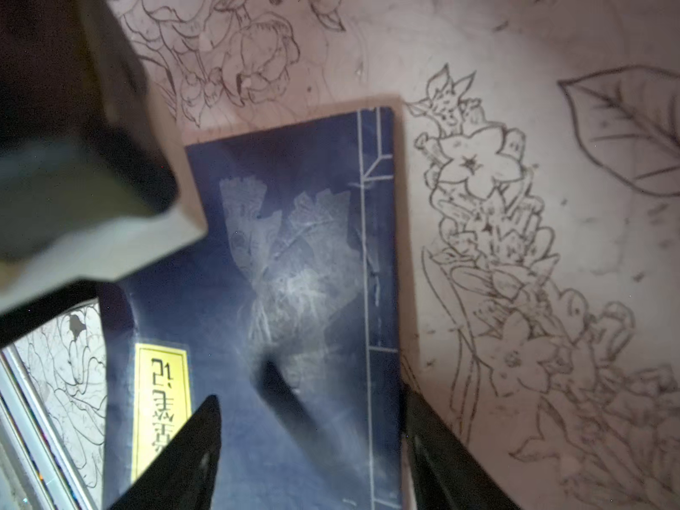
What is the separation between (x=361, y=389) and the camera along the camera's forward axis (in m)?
0.101

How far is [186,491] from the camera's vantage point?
7.0cm

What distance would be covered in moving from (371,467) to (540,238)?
0.289ft

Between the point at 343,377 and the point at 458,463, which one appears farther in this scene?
the point at 343,377

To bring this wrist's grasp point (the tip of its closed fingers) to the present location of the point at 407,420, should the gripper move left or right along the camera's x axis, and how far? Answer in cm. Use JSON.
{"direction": "right", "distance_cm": 3.1}

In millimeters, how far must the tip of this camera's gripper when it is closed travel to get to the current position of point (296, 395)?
15

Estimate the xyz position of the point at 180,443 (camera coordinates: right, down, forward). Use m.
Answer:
(-0.041, 0.045, 0.070)

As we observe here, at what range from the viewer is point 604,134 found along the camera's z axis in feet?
0.259

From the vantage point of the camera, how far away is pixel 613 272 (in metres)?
0.082

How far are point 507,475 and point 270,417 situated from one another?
8.1 cm

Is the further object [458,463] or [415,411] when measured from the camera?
[415,411]

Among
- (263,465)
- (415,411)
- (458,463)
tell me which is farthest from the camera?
(263,465)

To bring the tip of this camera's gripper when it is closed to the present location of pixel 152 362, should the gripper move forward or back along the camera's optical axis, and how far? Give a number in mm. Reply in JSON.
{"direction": "forward", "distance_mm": 32}

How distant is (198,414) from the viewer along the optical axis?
80 millimetres

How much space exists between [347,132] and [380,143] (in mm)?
11

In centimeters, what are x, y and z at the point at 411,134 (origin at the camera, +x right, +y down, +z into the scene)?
(2.1, -3.5, 9.1)

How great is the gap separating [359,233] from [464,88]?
0.049m

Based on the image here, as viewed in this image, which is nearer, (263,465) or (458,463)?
(458,463)

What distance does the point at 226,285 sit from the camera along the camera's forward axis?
112 millimetres

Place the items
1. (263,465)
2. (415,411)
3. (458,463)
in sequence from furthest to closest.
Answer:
(263,465)
(415,411)
(458,463)

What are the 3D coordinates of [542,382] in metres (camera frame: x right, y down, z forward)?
(0.058, 0.034, 0.090)

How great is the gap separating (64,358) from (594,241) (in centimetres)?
25.6

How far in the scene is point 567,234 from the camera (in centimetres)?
8.4

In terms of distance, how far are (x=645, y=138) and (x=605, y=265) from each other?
0.098 ft

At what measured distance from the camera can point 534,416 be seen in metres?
0.092

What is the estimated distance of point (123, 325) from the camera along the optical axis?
5.16 inches

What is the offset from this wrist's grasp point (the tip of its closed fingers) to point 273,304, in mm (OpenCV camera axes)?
(-16, -32, 11)
